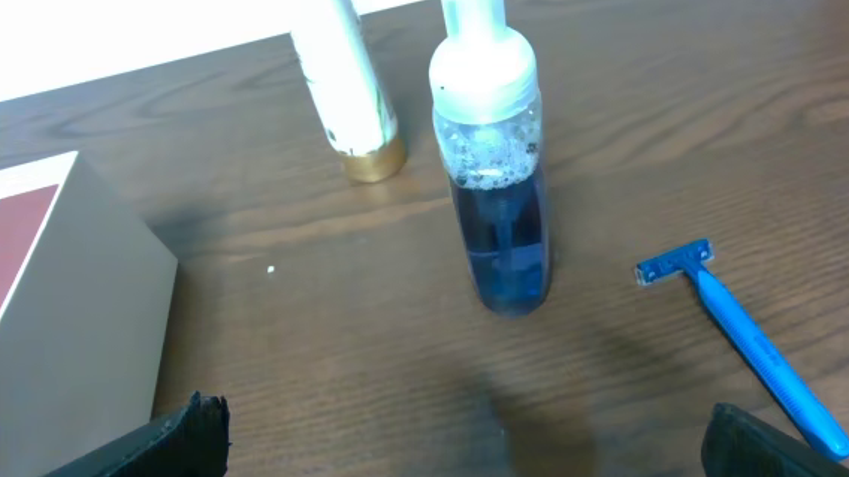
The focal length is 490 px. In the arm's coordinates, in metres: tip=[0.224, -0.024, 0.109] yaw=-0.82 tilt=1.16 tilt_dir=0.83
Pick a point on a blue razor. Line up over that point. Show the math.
Blue razor: pixel (754, 346)
Where the gripper would land: below the picture
Gap right in the picture ~ 0.108 m
Gap up in the picture ~ 0.077 m
Picture right, in the arm's axes = (cos(yaw), sin(yaw)) = (cos(-0.82), sin(-0.82)) = (0.682, -0.731)
Picture up, in the arm's axes = (-sin(yaw), cos(yaw)) = (0.731, 0.682)
Move = gap right * picture right + gap up * picture up = 0.108 * (0.682, -0.731) + 0.077 * (0.731, 0.682) = (0.130, -0.026) m
New position = tip + move = (0.224, -0.024) + (0.130, -0.026) = (0.354, -0.050) m
Distance to move = sqrt(0.130**2 + (-0.026)**2) = 0.133 m
Lined up before moving (within 0.02 m)? 0.133 >= 0.02, so no
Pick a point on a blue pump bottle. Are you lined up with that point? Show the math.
Blue pump bottle: pixel (498, 190)
Where the gripper would land: below the picture
Gap right in the picture ~ 0.007 m
Gap up in the picture ~ 0.112 m
Picture right, in the arm's axes = (cos(yaw), sin(yaw)) = (cos(-0.82), sin(-0.82)) = (0.682, -0.731)
Picture up, in the arm's axes = (-sin(yaw), cos(yaw)) = (0.731, 0.682)
Move = gap right * picture right + gap up * picture up = 0.007 * (0.682, -0.731) + 0.112 * (0.731, 0.682) = (0.087, 0.071) m
New position = tip + move = (0.224, -0.024) + (0.087, 0.071) = (0.311, 0.047) m
Distance to move = sqrt(0.087**2 + 0.071**2) = 0.112 m
Lined up (within 0.02 m)? 0.112 >= 0.02, so no
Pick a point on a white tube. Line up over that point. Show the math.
White tube: pixel (346, 85)
Where the gripper would land: below the picture
Gap right in the picture ~ -0.083 m
Gap up in the picture ~ 0.239 m
Picture right, in the arm's axes = (cos(yaw), sin(yaw)) = (cos(-0.82), sin(-0.82)) = (0.682, -0.731)
Picture up, in the arm's axes = (-sin(yaw), cos(yaw)) = (0.731, 0.682)
Move = gap right * picture right + gap up * picture up = -0.083 * (0.682, -0.731) + 0.239 * (0.731, 0.682) = (0.118, 0.224) m
New position = tip + move = (0.224, -0.024) + (0.118, 0.224) = (0.342, 0.200) m
Distance to move = sqrt(0.118**2 + 0.224**2) = 0.253 m
Lined up before moving (within 0.02 m)? 0.253 >= 0.02, so no
